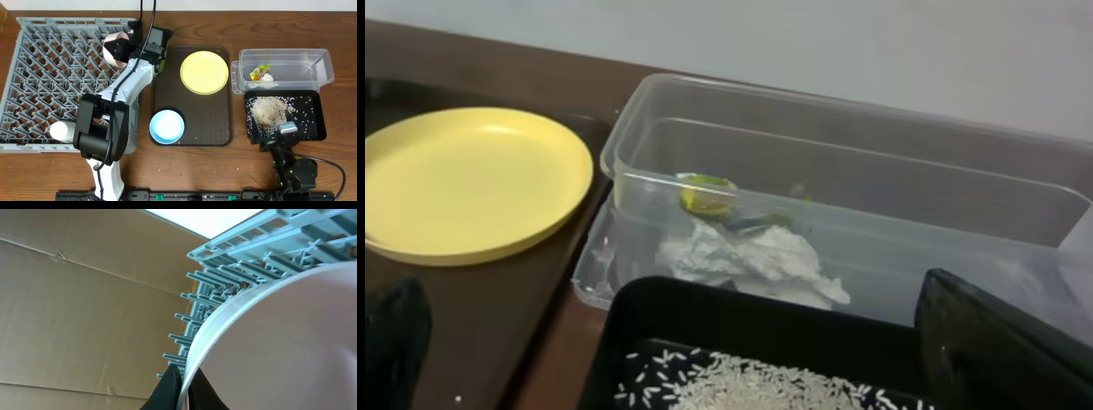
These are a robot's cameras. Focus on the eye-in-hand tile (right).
For alignment with the plate near <462, 181>, is a left correction of the hand required?
Yes
How far is it, along the gripper's heading, from the fingertips to the plate near <462, 181>?
The forward offset of the plate near <462, 181> from the gripper's fingertips along the gripper's pointing direction is 26.2 cm.
